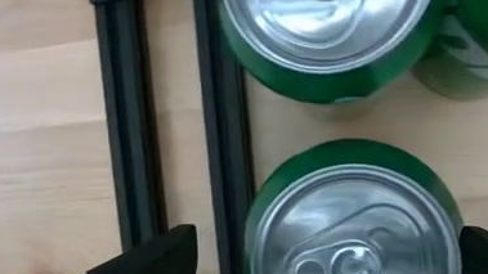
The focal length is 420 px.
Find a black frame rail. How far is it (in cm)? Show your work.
Position in the image: (231, 182)
Edge pixels: (210, 171), (253, 167)
Span in pixels = sqrt((253 - 210)^2 + (171 - 167)^2) = 43 px
True span ≈ 2.4 cm
Depth = focal length * true span / span in pixels = 420 * 2.4 / 43 = 23.4 cm
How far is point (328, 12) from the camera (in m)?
0.108
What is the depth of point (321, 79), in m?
0.112
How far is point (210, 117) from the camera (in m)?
0.237
